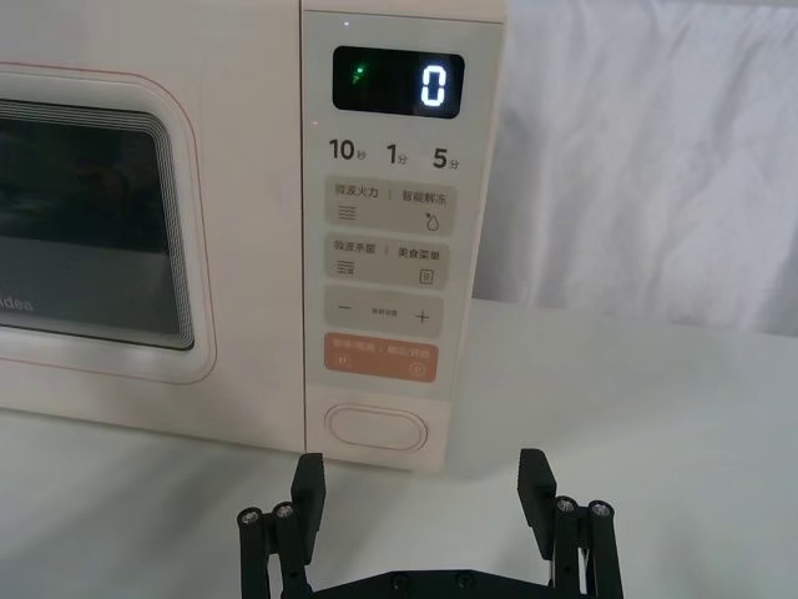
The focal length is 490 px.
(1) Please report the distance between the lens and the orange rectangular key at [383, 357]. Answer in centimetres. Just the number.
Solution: 25.1
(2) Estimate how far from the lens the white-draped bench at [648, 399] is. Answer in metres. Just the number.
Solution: 0.392
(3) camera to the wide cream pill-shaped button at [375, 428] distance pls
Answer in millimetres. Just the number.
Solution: 273
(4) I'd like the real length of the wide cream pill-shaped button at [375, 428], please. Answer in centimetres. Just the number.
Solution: 5.8
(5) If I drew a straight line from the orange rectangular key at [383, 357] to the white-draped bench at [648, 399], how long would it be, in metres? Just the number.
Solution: 0.256
